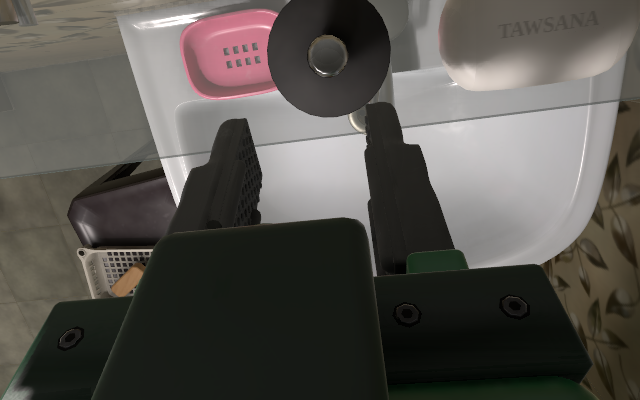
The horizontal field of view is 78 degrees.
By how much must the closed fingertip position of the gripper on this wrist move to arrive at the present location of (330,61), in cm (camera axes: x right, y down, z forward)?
(0.9, -4.4, 3.5)

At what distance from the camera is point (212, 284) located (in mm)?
50

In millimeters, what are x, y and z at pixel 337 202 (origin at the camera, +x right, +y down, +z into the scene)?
(28, 4, 634)

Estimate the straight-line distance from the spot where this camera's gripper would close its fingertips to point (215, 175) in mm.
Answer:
47

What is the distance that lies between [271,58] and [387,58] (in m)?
0.062

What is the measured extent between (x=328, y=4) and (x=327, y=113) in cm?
5.5

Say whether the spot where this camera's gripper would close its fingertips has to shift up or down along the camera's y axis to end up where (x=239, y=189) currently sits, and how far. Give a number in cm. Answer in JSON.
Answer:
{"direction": "down", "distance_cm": 2.0}

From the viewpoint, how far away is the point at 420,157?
0.382 feet

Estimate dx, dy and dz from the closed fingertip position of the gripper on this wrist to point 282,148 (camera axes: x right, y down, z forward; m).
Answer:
(-0.054, -0.056, 0.457)

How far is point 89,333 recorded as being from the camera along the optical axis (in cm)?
7.3

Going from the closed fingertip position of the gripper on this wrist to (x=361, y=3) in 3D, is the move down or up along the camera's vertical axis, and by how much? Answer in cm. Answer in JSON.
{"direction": "up", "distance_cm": 7.6}

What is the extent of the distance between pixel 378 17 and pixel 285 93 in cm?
6.2

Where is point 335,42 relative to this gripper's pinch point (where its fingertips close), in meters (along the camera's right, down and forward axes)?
(0.011, -0.051, 0.031)

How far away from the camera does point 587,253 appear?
60.5 cm

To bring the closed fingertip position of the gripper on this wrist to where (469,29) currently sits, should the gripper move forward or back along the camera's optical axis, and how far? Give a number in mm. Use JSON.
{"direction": "forward", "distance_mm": 25}

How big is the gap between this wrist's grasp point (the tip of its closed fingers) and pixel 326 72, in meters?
0.054

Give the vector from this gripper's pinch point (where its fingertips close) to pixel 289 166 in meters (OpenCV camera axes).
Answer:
(-0.044, -0.030, 0.468)

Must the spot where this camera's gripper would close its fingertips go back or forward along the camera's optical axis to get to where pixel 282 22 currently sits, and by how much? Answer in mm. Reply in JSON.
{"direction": "forward", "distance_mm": 49}

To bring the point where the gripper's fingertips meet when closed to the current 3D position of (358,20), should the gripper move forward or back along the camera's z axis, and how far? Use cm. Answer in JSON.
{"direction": "forward", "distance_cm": 4.6}

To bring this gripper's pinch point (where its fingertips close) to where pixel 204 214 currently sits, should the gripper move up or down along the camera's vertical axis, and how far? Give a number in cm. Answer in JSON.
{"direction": "down", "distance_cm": 2.7}
